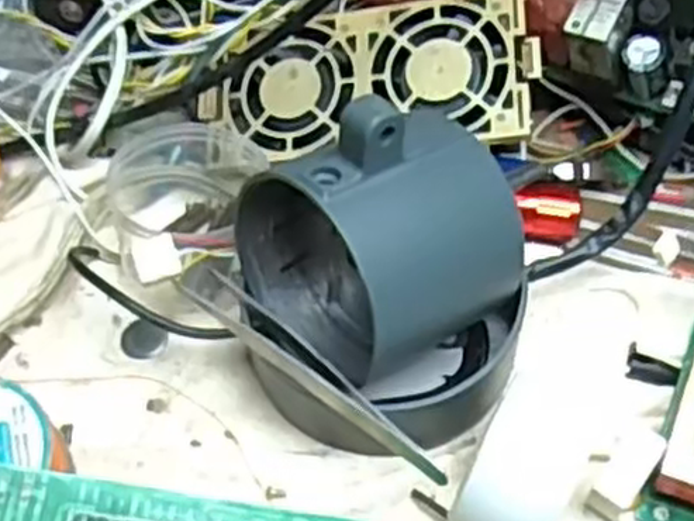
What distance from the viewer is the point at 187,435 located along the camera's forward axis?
38.2cm

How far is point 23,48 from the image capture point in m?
0.489

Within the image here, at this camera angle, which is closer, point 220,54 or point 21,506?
point 21,506

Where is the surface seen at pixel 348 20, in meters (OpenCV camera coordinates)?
(0.001, -0.103, 0.427)

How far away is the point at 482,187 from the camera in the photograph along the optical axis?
0.341m

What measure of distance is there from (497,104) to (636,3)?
0.070m

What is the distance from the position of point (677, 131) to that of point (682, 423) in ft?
0.360

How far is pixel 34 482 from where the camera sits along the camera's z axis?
32.4cm

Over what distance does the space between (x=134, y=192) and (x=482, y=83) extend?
0.524 ft

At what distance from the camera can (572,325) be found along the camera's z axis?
402 mm

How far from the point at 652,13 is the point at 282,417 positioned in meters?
0.220

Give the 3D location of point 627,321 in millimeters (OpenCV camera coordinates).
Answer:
(113, 25, 401)

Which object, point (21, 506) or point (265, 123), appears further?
point (265, 123)

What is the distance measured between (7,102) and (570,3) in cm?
26.3

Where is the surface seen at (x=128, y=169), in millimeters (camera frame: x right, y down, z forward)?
(-97, -40, 439)

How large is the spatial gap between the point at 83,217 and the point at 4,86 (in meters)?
0.104

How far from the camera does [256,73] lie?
0.435 meters

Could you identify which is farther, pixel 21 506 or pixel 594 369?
pixel 594 369

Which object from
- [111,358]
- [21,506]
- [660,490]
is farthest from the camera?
[111,358]

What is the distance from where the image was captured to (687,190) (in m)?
0.445

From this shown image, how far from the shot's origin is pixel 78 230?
416 millimetres

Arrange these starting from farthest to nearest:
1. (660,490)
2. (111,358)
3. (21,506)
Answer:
(111,358)
(660,490)
(21,506)

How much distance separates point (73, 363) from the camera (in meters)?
0.400
